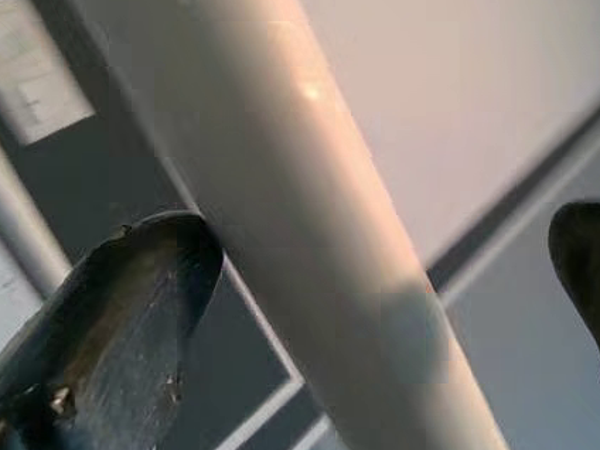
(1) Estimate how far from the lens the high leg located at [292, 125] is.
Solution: 3.1 in
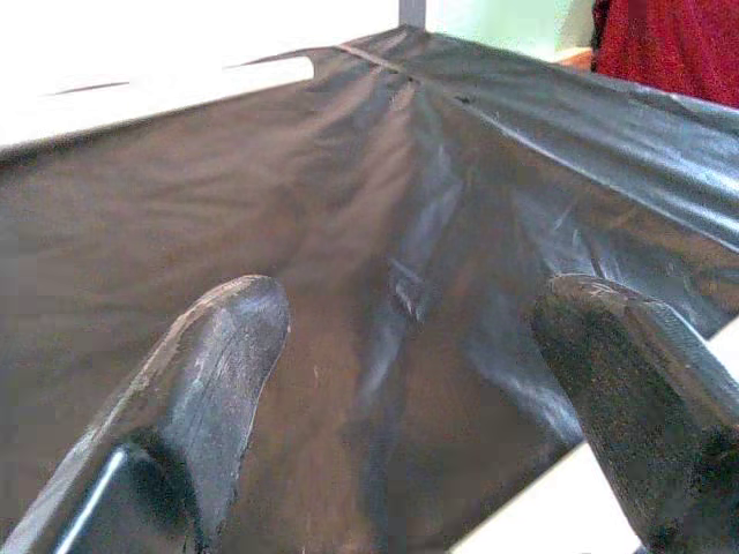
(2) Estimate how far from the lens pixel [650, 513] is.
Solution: 2.7 in
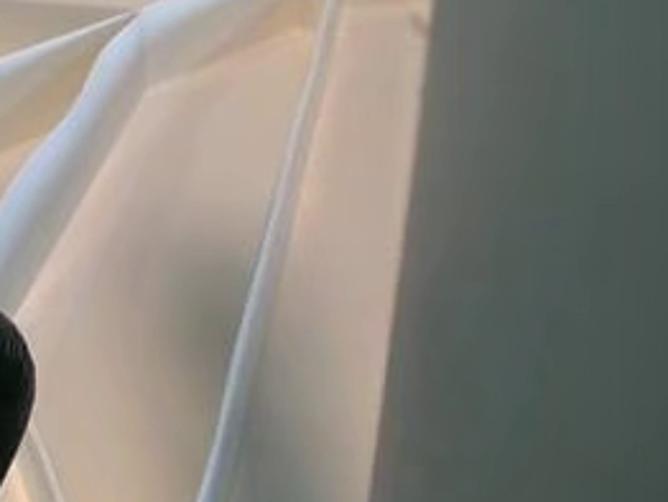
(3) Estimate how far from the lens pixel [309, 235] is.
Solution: 11.7 in
